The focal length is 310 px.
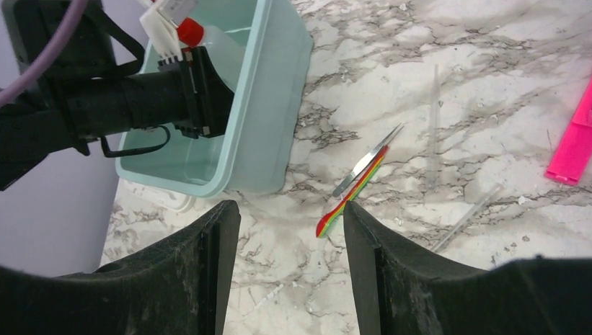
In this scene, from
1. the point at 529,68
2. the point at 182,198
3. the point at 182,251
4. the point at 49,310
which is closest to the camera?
the point at 49,310

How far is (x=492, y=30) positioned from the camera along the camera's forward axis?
34.7 cm

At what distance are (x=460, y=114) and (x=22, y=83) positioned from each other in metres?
0.407

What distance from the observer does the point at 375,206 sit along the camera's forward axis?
0.376 metres

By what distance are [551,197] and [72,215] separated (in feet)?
2.656

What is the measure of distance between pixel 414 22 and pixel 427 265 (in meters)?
0.406

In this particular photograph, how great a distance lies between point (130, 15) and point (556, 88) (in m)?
0.849

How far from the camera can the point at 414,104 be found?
376 millimetres

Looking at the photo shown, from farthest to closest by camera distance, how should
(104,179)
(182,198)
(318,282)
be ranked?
(104,179), (182,198), (318,282)

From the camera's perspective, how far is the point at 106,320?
0.180ft

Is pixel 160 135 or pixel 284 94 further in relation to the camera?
pixel 160 135

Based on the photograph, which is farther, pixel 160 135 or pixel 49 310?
pixel 160 135

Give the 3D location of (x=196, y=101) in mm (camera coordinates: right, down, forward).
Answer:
(-105, -70, 333)

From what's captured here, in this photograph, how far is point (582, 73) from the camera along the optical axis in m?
0.295

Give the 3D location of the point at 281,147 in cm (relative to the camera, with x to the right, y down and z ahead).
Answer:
(-1.9, -2.7, 42.7)

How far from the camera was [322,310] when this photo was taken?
38.4 cm

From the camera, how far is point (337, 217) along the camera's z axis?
1.307 feet

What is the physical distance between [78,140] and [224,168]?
5.18 inches

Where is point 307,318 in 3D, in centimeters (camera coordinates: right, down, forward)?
(1.5, 19.0, 39.2)

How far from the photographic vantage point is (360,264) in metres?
0.104

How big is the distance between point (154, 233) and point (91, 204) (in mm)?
220

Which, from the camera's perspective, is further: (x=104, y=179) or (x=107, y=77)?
(x=104, y=179)

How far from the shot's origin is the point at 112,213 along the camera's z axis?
0.676 m
